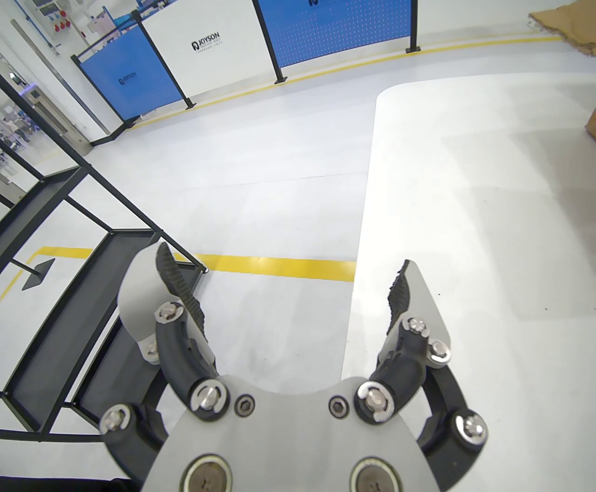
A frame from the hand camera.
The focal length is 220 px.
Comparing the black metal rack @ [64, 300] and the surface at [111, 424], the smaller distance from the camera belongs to the surface at [111, 424].
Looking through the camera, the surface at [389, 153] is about 34cm away.
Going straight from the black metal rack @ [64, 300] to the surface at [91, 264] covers 17cm.
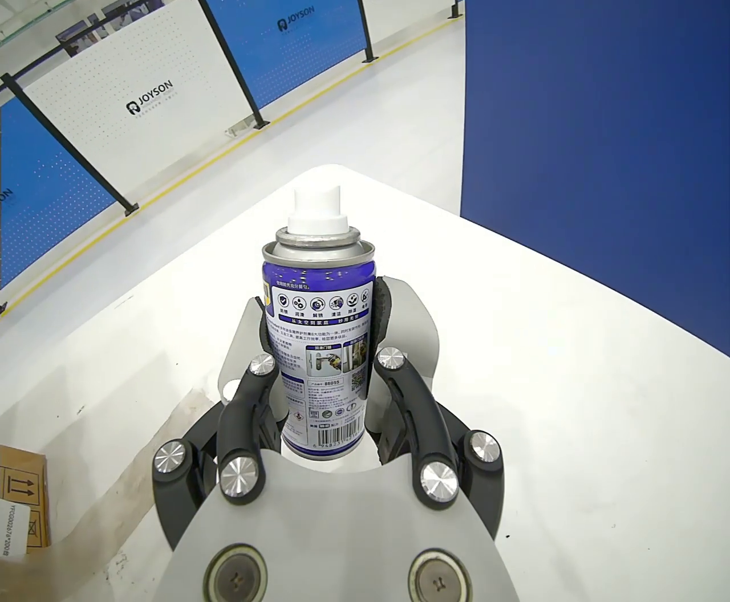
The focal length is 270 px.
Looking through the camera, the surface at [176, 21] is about 180cm away.
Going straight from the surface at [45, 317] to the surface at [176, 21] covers 225cm.
